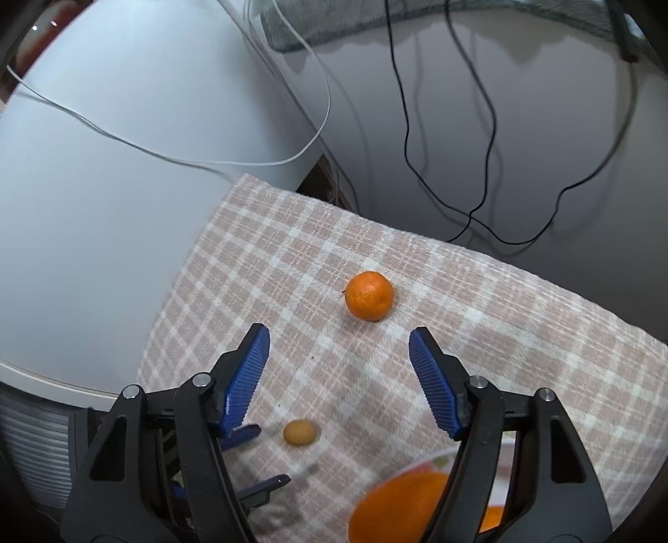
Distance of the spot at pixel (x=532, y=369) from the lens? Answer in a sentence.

Along the camera's viewing axis, the spot at pixel (x=532, y=369) is 13.8 cm out.

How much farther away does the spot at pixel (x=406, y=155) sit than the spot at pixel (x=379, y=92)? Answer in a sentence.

The spot at pixel (x=406, y=155) is more remote from the camera than the spot at pixel (x=379, y=92) by 9.9 cm.

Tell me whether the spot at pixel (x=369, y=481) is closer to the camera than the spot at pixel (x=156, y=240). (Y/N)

Y

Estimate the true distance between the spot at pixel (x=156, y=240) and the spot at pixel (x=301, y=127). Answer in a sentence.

A straight line from the spot at pixel (x=156, y=240) to the spot at pixel (x=301, y=127) would be 32.1 cm long.

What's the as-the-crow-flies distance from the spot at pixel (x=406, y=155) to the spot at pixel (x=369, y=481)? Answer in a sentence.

The spot at pixel (x=406, y=155) and the spot at pixel (x=369, y=481) are 43.7 cm apart.

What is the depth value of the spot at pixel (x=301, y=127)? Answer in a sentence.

Measured from the camera, the spot at pixel (x=301, y=127) is 43.2 cm away.

